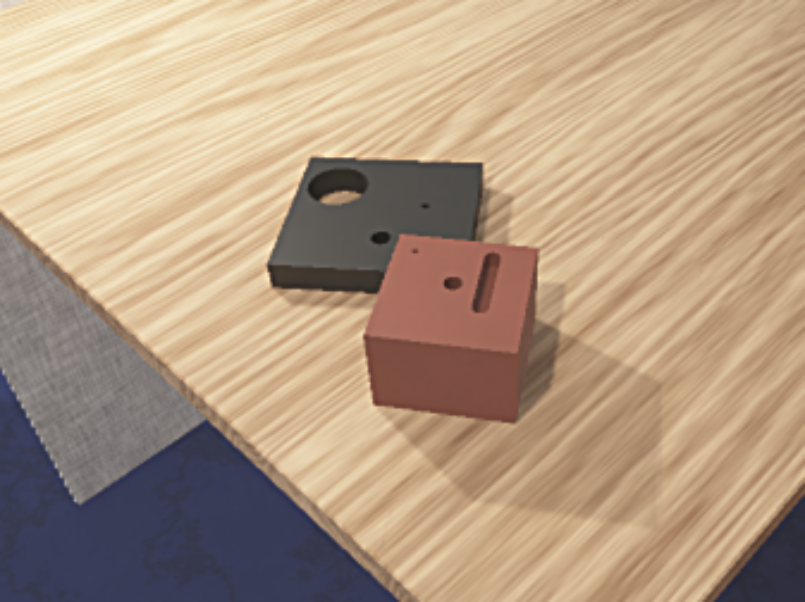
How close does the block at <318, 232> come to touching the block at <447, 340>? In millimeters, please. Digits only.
9
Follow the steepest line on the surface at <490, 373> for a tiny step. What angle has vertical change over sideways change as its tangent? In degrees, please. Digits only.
90
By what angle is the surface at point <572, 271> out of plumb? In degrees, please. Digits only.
90
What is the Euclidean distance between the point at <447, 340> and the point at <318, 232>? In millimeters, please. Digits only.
210
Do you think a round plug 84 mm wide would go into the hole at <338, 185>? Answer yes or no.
no
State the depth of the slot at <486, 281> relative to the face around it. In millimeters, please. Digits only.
13
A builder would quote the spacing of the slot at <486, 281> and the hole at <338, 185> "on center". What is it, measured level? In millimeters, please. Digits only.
223
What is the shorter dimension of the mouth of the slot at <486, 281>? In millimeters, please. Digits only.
12
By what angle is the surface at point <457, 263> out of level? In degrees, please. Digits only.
0
